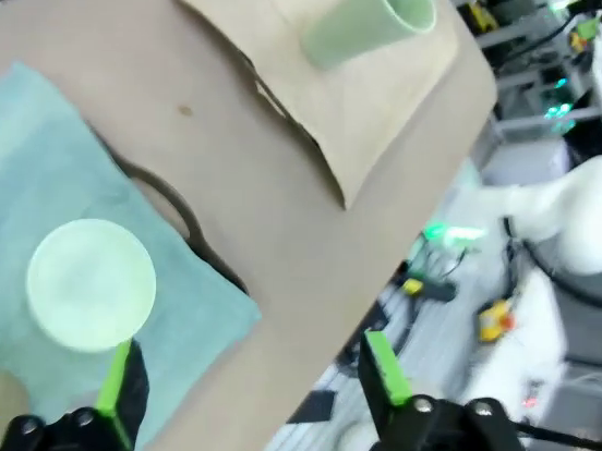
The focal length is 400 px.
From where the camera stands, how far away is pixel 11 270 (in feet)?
0.982

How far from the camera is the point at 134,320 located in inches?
12.58

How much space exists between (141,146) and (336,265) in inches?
11.14

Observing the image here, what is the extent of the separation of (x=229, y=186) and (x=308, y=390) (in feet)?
0.927

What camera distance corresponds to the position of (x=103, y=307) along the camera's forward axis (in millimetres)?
308

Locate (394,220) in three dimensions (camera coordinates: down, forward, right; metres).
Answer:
(-0.007, 0.570, 0.137)

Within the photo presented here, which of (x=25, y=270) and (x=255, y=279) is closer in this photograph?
(x=25, y=270)

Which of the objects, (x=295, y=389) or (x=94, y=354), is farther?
(x=295, y=389)

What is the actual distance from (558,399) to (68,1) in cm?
258.0

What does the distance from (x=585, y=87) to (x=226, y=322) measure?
3.162 m

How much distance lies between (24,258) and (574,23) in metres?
2.338

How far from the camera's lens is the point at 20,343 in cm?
30.1

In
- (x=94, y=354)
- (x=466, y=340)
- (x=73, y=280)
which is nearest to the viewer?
(x=73, y=280)

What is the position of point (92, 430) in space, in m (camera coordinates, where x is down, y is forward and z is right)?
(0.054, 0.084, -0.054)

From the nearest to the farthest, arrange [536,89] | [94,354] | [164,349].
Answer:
1. [94,354]
2. [164,349]
3. [536,89]

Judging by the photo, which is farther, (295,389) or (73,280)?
(295,389)

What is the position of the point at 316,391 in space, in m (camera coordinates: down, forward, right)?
(0.298, 0.669, 0.031)

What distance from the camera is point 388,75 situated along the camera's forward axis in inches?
21.79

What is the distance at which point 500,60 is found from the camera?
1977 millimetres

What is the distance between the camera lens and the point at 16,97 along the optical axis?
0.303 metres

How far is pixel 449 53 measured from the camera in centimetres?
62.0

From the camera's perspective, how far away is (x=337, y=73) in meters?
0.505

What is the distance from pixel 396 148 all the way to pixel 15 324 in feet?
1.759
